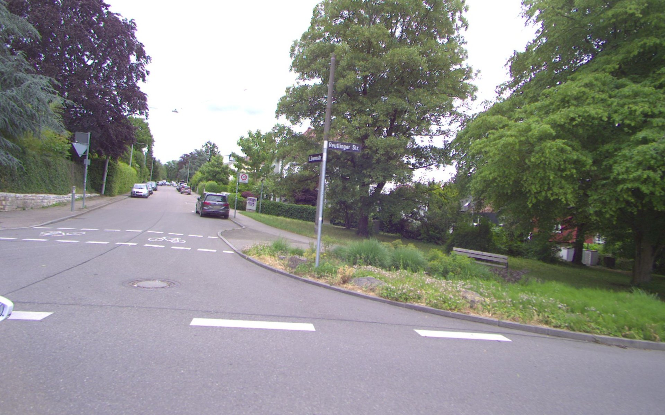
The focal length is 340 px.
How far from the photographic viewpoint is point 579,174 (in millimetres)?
10325

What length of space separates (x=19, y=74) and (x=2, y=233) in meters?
8.15

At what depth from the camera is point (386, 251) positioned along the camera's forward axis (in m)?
9.71

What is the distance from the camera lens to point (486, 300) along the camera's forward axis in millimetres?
6278

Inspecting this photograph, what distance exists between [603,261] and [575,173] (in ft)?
101

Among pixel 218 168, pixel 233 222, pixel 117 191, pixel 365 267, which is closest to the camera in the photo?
pixel 365 267

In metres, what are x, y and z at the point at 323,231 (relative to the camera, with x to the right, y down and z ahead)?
(-0.66, 0.92, 21.70)

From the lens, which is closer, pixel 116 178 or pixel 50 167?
pixel 50 167

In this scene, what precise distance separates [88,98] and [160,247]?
77.8 ft

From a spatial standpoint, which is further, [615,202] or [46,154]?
[46,154]

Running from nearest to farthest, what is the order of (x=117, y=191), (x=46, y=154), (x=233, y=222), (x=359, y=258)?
(x=359, y=258)
(x=233, y=222)
(x=46, y=154)
(x=117, y=191)

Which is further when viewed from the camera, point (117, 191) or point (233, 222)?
point (117, 191)

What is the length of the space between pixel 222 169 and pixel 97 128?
155 ft

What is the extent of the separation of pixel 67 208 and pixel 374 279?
67.4 feet

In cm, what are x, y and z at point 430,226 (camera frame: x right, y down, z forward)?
(771, 74, 2737)

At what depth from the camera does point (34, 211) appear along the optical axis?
16.1 meters

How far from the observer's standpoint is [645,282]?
13.7m

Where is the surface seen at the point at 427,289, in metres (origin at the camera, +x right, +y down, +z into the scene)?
(1.84, 1.38, 6.71)

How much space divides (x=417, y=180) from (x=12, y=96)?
812 inches

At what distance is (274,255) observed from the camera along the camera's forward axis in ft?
31.3

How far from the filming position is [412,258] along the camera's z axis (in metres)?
9.77

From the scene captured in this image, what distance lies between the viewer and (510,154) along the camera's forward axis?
1017 cm

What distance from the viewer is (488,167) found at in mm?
11282
